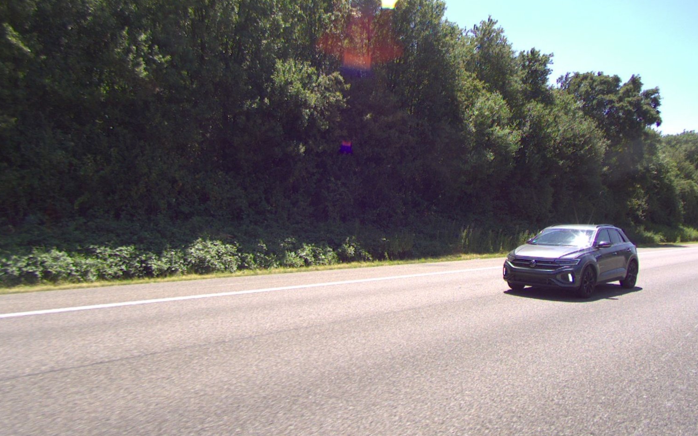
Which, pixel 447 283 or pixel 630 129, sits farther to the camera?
pixel 630 129

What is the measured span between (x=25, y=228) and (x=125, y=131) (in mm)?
4689

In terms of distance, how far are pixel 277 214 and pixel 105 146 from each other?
7609mm

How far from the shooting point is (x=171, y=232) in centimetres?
1577

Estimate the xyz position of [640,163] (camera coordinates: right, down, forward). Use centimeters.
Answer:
(2915, -523, 4730)

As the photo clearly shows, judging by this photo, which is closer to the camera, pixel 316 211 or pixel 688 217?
pixel 316 211

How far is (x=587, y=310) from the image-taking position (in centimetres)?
819

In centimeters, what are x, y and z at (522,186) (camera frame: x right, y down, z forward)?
(1276, -225, 3445)

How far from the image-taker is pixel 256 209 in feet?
66.8

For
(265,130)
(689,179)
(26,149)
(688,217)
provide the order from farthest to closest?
(689,179)
(688,217)
(265,130)
(26,149)

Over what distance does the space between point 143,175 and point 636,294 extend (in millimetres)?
15533

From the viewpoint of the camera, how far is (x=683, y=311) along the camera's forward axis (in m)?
8.33

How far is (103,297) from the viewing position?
8.92 metres

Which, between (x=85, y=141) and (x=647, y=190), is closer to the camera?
(x=85, y=141)

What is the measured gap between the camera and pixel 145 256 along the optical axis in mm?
14046

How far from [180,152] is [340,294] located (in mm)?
12021

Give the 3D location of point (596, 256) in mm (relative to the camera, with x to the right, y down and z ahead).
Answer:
(5282, 789, 10037)

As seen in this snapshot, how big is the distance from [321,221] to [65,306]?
13295 mm

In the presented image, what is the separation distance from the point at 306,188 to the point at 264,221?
300 centimetres

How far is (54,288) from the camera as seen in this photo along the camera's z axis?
1028cm

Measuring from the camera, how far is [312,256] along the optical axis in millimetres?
17618

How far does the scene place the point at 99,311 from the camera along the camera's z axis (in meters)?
7.63

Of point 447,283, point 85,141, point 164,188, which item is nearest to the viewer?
point 447,283
